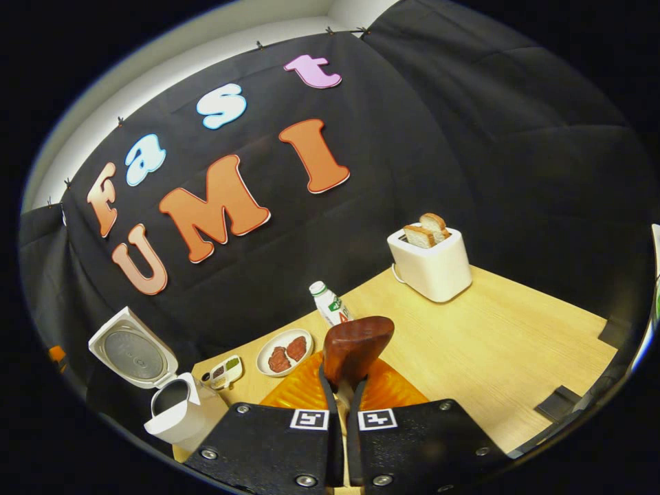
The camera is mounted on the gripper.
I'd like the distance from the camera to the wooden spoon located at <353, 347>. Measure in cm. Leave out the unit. 8.3
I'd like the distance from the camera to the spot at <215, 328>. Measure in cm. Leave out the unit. 75.7
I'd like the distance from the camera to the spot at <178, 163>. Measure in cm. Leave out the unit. 57.7
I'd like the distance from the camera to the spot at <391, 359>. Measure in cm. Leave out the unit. 38.4
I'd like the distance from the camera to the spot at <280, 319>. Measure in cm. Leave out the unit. 79.1
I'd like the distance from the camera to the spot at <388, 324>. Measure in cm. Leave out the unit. 8.9
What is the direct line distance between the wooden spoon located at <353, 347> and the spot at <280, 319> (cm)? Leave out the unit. 78.2
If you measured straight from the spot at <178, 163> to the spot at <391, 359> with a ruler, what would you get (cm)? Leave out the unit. 90.0
